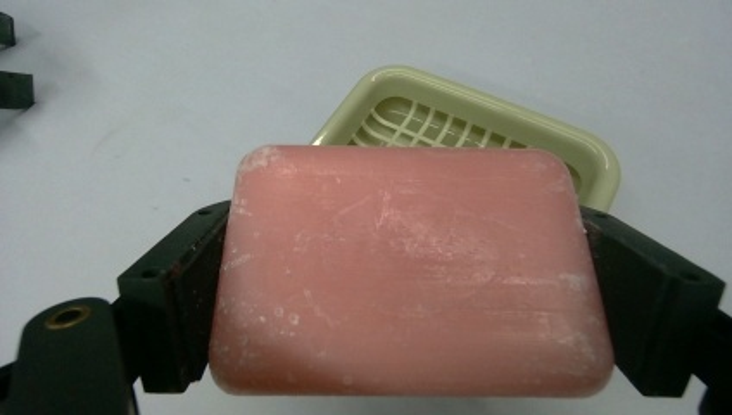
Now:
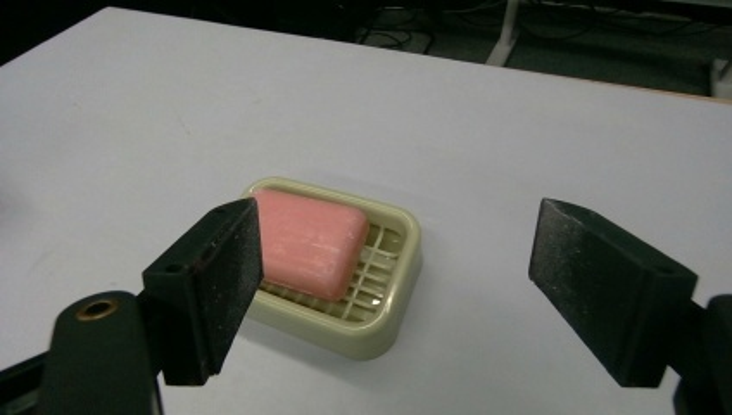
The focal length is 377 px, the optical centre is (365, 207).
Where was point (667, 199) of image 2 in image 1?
out of view
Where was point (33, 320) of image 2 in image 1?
[100, 209]
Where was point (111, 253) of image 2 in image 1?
[183, 141]
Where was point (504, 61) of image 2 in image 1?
out of view
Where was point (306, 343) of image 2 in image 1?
hidden
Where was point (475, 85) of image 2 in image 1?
out of view
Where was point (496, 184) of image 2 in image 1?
[708, 116]
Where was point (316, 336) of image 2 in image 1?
hidden
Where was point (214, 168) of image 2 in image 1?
[308, 48]
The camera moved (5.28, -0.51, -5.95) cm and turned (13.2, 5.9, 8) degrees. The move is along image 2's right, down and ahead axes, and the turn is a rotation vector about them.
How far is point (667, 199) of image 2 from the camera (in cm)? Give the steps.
Same point in image 1: out of view, so can't triangulate
Depth by eye ≈ 25.1 cm
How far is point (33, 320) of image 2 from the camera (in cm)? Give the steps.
Same point in image 1: (100, 209)
Lens distortion: small
With the camera's turn undone = (100, 209) rotated by (-13.2, -5.9, -8) degrees = (34, 347)
Shift in y = 347 − 320 = 27 px
Pixels from centre = 347 − 207 = 140 px
Depth = (focal length × move down − pixels from centre × move ahead) ÷ shift = (377 × (-0.51) − 140 × (-5.95)) ÷ 27 = (-192.27 − (-833)) ÷ 27 = 640.73 ÷ 27 = 23.7 cm
